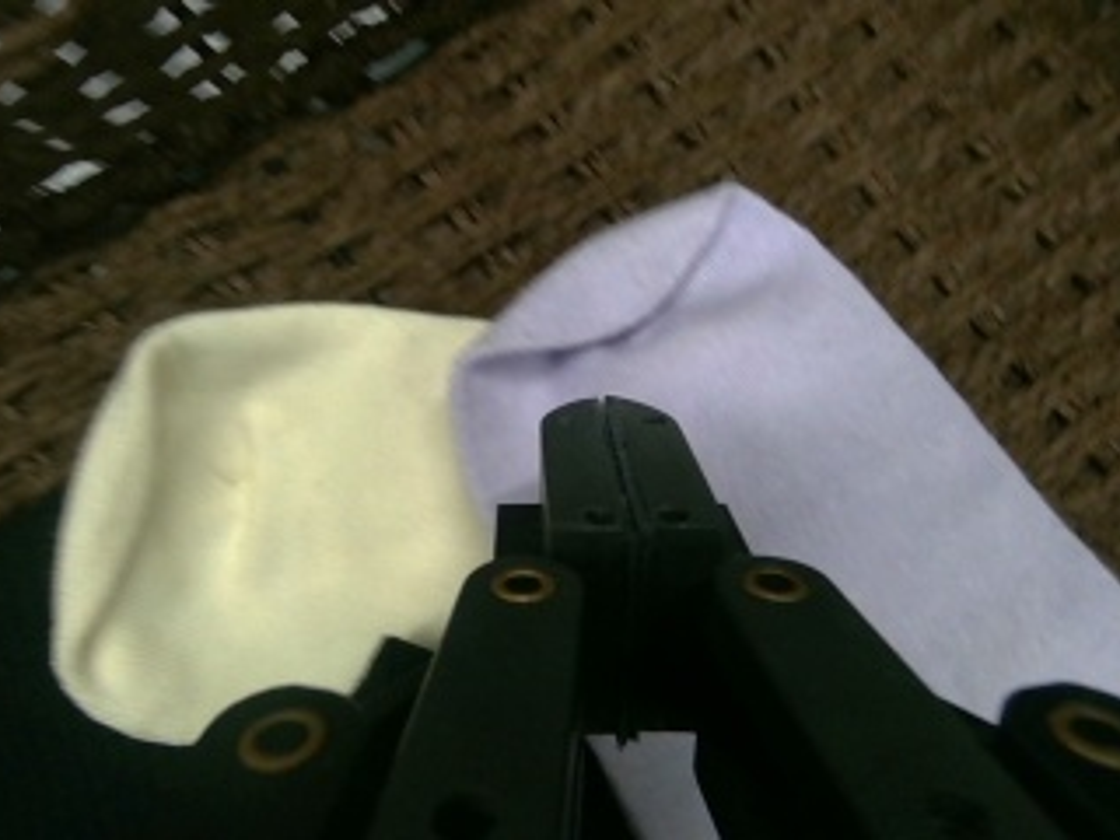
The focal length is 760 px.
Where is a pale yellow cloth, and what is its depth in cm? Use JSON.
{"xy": [253, 509], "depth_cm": 12.9}
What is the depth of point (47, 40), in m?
0.117
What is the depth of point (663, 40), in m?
0.165
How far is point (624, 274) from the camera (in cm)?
12.8
